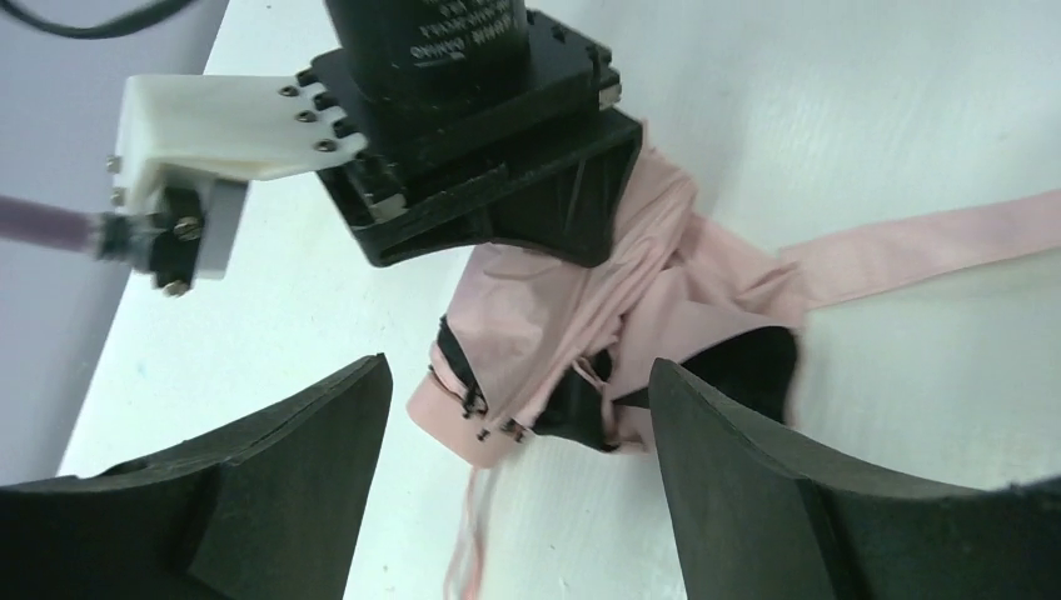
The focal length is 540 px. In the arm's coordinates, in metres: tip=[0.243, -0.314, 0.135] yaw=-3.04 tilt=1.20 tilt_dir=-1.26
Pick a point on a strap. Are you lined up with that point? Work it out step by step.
Strap: at (871, 259)
Spot straight below the gripper: (640, 398)
Offset right in the image ≈ 0.096 m
Offset up in the image ≈ 0.057 m
Image right, in the arm's axes = (cos(yaw), sin(yaw)) = (cos(-3.04), sin(-3.04)) = (-0.995, -0.101)
Image up, in the arm's axes = (-sin(yaw), cos(yaw)) = (0.101, -0.995)
Move = offset right × image right + offset up × image up = 0.096 × (-0.995, -0.101) + 0.057 × (0.101, -0.995) = (-0.090, -0.066) m
Target = tip + move = (0.243, -0.314) + (-0.090, -0.066) = (0.153, -0.380) m
Distance to move = √((-0.090)² + (-0.066)²) = 0.112 m
Lined up (within 0.02 m)? 0.112 ≥ 0.02, so no
